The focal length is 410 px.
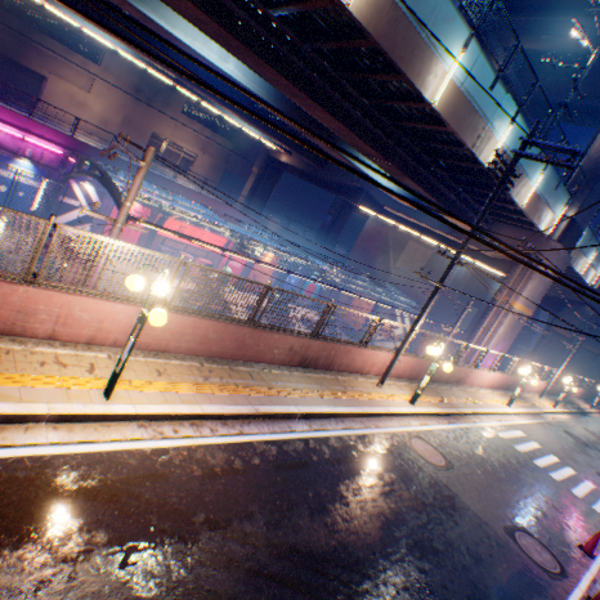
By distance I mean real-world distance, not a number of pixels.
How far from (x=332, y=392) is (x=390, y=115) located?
12098 millimetres

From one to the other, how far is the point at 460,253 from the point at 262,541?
10613 mm

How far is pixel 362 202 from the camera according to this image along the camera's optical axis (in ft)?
118

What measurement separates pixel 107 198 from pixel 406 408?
25.2 metres

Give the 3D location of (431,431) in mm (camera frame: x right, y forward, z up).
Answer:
(4357, 13946, -4320)

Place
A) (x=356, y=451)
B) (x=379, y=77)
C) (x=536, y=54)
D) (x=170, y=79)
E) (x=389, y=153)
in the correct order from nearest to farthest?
(x=356, y=451) → (x=379, y=77) → (x=389, y=153) → (x=170, y=79) → (x=536, y=54)

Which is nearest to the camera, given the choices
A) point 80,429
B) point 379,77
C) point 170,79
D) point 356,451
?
point 80,429

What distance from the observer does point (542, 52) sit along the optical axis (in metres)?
33.0

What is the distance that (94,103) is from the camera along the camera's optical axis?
141 feet

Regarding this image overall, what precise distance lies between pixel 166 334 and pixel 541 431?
2083 cm

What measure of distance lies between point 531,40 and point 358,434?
120ft

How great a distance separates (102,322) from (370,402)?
27.0ft

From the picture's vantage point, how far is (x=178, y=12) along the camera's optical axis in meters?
12.6

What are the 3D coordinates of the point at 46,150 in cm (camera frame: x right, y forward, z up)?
(-1595, 2528, 950)

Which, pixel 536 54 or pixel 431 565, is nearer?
pixel 431 565

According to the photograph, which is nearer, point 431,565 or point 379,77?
point 431,565

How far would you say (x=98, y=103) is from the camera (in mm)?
43052

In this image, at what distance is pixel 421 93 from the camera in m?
13.2

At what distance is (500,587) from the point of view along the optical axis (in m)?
8.23

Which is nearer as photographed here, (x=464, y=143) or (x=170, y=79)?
(x=464, y=143)

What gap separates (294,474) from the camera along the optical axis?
8.16 m

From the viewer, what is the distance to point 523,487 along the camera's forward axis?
13.5 metres

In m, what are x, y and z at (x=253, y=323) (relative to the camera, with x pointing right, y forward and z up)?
(-1.25, 10.94, -0.60)
